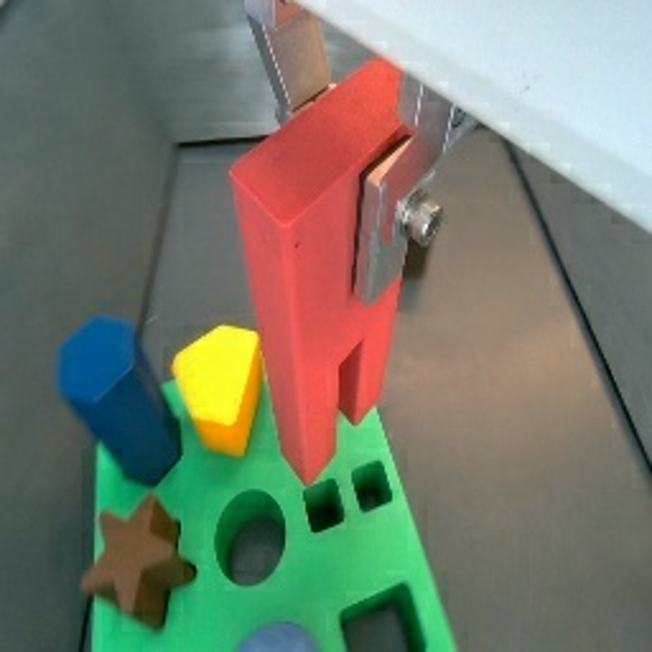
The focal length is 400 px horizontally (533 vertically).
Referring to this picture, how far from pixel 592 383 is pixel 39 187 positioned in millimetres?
585

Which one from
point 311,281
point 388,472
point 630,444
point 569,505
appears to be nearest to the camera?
point 311,281

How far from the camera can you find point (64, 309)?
379mm

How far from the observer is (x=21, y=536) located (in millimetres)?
297

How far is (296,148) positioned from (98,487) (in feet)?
0.949

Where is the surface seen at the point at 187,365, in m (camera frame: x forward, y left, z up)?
(0.304, 0.100, -0.021)

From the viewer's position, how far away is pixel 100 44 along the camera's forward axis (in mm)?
535

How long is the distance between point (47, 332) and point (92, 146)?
200 mm

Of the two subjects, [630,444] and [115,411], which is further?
[630,444]

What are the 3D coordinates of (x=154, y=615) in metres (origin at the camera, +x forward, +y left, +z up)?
(0.255, 0.106, -0.139)

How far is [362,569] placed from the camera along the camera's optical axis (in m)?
0.283

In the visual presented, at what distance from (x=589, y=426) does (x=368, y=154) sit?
0.384m

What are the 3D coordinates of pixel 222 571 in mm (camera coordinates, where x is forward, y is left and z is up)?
(290, 70, -133)

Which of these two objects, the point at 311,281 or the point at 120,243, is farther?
the point at 120,243

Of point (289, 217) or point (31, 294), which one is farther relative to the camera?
point (31, 294)

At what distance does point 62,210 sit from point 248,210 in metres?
0.389

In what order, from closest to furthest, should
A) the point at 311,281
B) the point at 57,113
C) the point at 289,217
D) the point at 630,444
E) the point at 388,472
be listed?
the point at 289,217, the point at 311,281, the point at 388,472, the point at 630,444, the point at 57,113

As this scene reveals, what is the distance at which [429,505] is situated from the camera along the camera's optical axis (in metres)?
0.353

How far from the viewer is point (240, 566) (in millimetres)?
329

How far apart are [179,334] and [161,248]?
112 mm

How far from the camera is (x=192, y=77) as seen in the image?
586 millimetres

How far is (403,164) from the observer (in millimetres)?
112

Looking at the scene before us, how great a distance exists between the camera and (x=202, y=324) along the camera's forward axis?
448 millimetres
